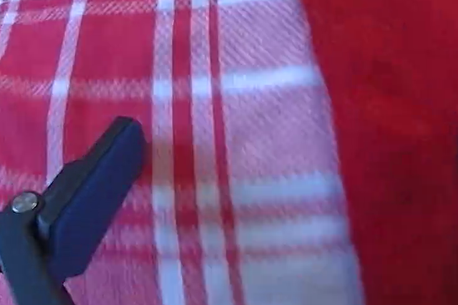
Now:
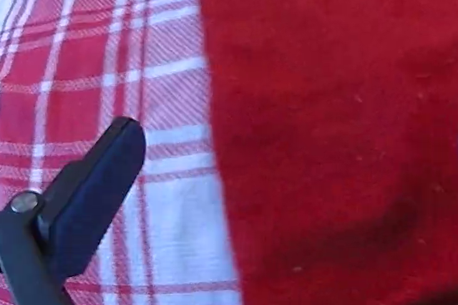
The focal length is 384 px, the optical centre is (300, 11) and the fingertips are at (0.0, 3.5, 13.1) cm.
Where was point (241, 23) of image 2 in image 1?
[360, 15]
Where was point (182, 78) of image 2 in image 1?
[280, 95]
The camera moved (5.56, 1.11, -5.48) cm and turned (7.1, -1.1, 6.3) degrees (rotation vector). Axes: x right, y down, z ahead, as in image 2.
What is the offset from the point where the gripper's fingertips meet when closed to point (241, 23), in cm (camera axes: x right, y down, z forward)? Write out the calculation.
Same point in image 1: (360, 15)
Lens distortion: small
With the camera's turn undone = (360, 15) rotated by (-7.1, 1.1, -6.3) degrees = (371, 56)
Disparity in x = 371 − 241 = 130 px
Pixels from centre = 371 − 300 = 71 px
Depth = (focal length × move right − pixels from centre × move ahead) / disparity = (384 × 5.56 − 71 × (-5.48)) / 130 = (2135.04 − (-389.08)) / 130 = 2524.12 / 130 = 19.4 cm
Right of the camera = (x − centre x) × depth / focal length = (241 − 300) × 19.4 / 384 = -3.0 cm
Down from the camera = (y − centre y) × depth / focal length = (23 − 11) × 19.4 / 384 = 0.6 cm
From the fingertips = (right, down, depth) − fingertips = (-3.0, 0.6, 19.4) − (0.0, 3.5, 13.1) = (-3.0, -2.9, 6.3) cm
Between the fingers? no
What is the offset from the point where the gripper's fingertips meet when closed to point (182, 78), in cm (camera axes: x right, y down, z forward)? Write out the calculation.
Same point in image 1: (280, 95)
Lens distortion: small
With the camera's turn undone = (280, 95) rotated by (-7.1, 1.1, -6.3) degrees = (299, 148)
Disparity in x = 299 − 182 = 117 px
Pixels from centre = 299 − 300 = -1 px
Depth = (focal length × move right − pixels from centre × move ahead) / disparity = (384 × 5.56 − (-1) × (-5.48)) / 117 = (2135.04 − 5.48) / 117 = 2129.56 / 117 = 18.2 cm
Right of the camera ≈ -5.9 cm
Down from the camera ≈ 3.3 cm
From the fingertips = (right, down, depth) − fingertips = (-5.9, 3.3, 18.2) − (0.0, 3.5, 13.1) = (-5.9, -0.2, 5.1) cm
Between the fingers? no
